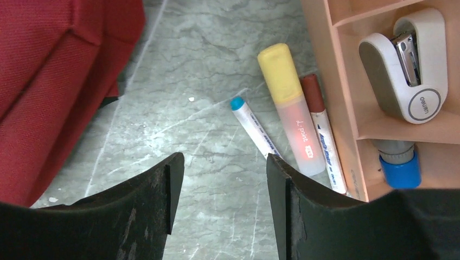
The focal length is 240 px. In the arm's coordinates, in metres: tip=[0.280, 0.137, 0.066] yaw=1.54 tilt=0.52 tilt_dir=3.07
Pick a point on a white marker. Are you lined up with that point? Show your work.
White marker: pixel (244, 116)
Spot straight below the gripper: (226, 126)
Error right in the picture ≈ 0.016 m
Error up in the picture ≈ 0.012 m
Picture right, in the arm's axes = (cos(yaw), sin(yaw)) = (cos(1.54), sin(1.54)) = (0.031, 1.000)
Picture up, in the arm's axes = (-sin(yaw), cos(yaw)) = (-1.000, 0.031)
Move = error right * picture right + error up * picture up = 0.016 * (0.031, 1.000) + 0.012 * (-1.000, 0.031) = (-0.012, 0.016) m
Goal = tip + move = (0.280, 0.137) + (-0.012, 0.016) = (0.268, 0.153) m
Length of the move = sqrt((-0.012)^2 + 0.016^2) = 0.02000 m
Lined up (within 0.02 m)? 0.02000 >= 0.02, so no
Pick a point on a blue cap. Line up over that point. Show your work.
Blue cap: pixel (403, 176)
Spot straight below the gripper: (226, 126)
Error right in the picture ≈ 0.147 m
Error up in the picture ≈ -0.035 m
Picture right, in the arm's axes = (cos(yaw), sin(yaw)) = (cos(1.54), sin(1.54)) = (0.031, 1.000)
Picture up, in the arm's axes = (-sin(yaw), cos(yaw)) = (-1.000, 0.031)
Move = error right * picture right + error up * picture up = 0.147 * (0.031, 1.000) + (-0.035) * (-1.000, 0.031) = (0.040, 0.146) m
Goal = tip + move = (0.280, 0.137) + (0.040, 0.146) = (0.320, 0.283) m
Length of the move = sqrt(0.040^2 + 0.146^2) = 0.151 m
Lined up before moving (within 0.02 m)? 0.151 >= 0.02, so no
